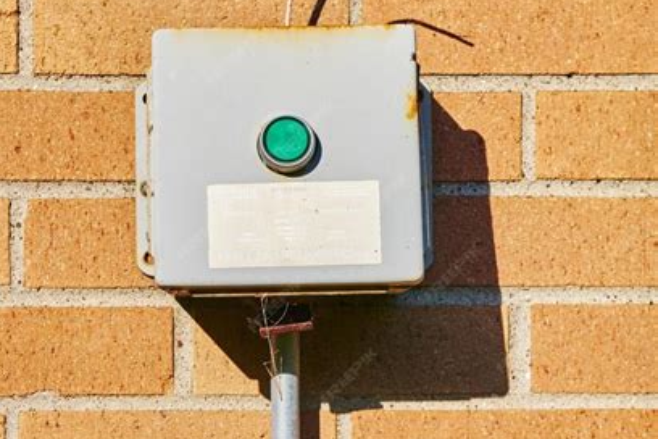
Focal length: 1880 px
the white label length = 0.10 metres
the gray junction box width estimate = 0.17 metres
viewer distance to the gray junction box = 1.09 metres
